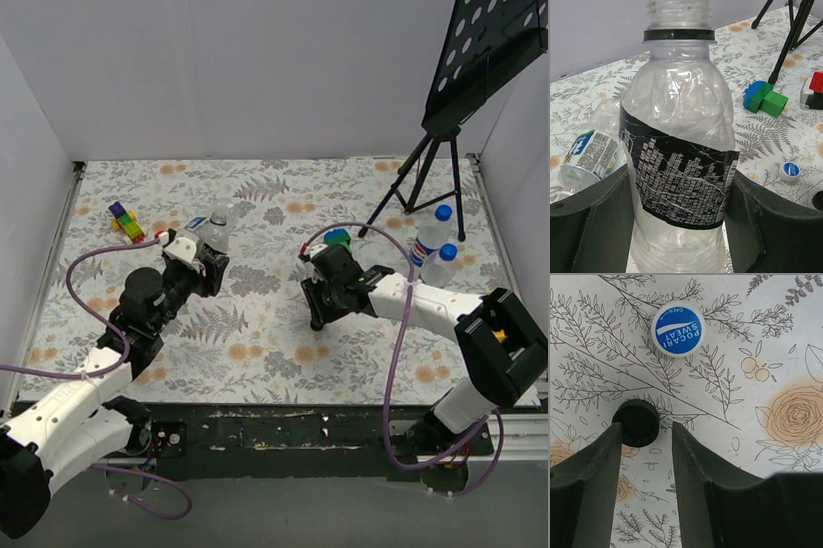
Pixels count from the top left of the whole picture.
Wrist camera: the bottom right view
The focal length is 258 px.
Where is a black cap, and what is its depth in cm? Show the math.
Position in the image: (636, 421)
Opposite edges: (626, 401), (649, 444)
Size in pixels = sqrt((649 - 626)^2 + (444 - 401)^2) = 49 px
Real size ≈ 3.2 cm
Distance from the camera = focal length * real size / size in pixels = 258 * 3.2 / 49 = 16.8 cm
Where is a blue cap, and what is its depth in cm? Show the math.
Position in the image: (678, 329)
Opposite edges: (652, 330), (703, 330)
Size in pixels = 703 - 652 = 51 px
Real size ≈ 2.7 cm
Distance from the camera = focal length * real size / size in pixels = 258 * 2.7 / 51 = 13.7 cm
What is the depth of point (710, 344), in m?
0.15
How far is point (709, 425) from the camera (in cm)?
17.0
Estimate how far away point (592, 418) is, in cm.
17.9
